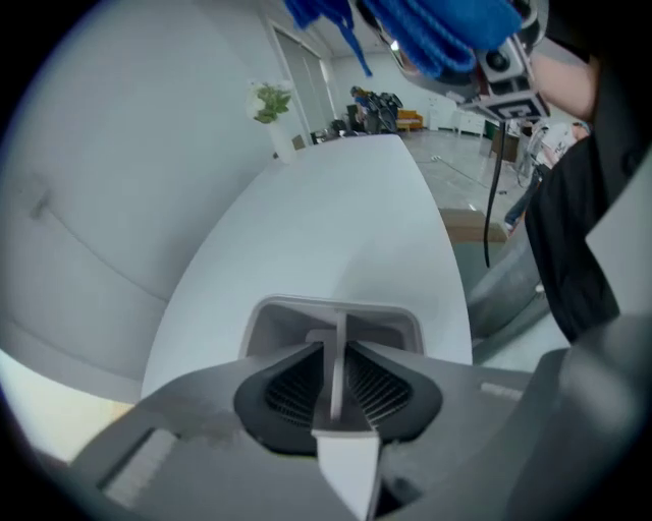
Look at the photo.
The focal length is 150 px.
Is the surface at <300, 225> more in the foreground than the surface at <365, 266>? Answer yes or no.
no
If you stretched a string from the surface at <308, 263> straight to the surface at <210, 326>, how long would it be? Use a full sentence.
The distance separating the surface at <308, 263> and the surface at <210, 326> is roughly 20.7 cm.
Tell which is farther away: the surface at <314, 216> or the surface at <400, 213>. Use a full sentence.
Of the surface at <314, 216> and the surface at <400, 213>, the camera is farther from the surface at <314, 216>.
Give the depth of the surface at <308, 263> relative to the camera. Use a full sentence.
The distance between the lens and the surface at <308, 263> is 24.4 cm.
